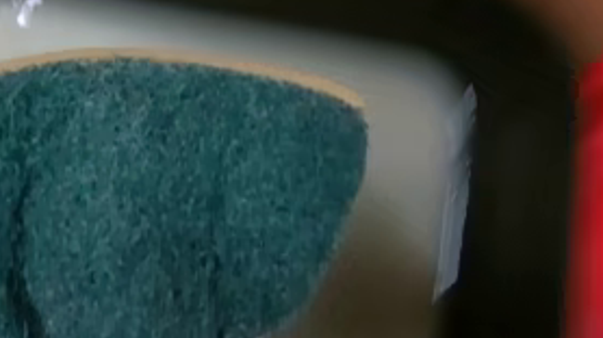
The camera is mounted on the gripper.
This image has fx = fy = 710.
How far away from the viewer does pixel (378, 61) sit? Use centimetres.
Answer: Close to 18.4 centimetres.
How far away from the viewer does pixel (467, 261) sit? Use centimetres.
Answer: Close to 17.3 centimetres.
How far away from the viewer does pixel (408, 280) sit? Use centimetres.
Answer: Close to 17.7 centimetres.
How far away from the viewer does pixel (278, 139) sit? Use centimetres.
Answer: Close to 8.4 centimetres.
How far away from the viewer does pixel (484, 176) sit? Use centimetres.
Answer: Close to 17.4 centimetres.
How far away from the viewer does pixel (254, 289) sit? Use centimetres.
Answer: Close to 8.5 centimetres.
